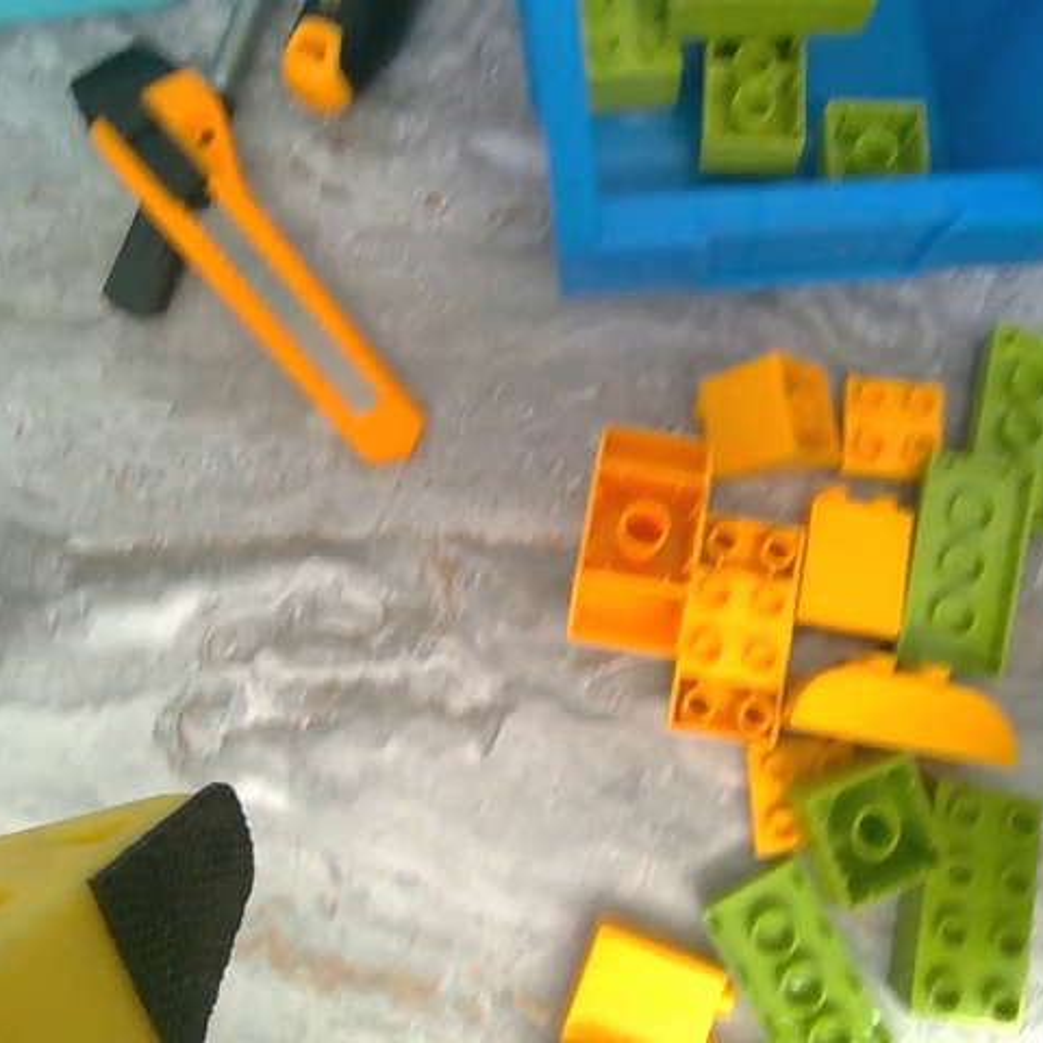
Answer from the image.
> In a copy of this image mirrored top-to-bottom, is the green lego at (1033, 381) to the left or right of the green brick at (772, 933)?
right
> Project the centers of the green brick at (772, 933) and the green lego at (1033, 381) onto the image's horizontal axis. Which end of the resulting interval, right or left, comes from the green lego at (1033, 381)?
right
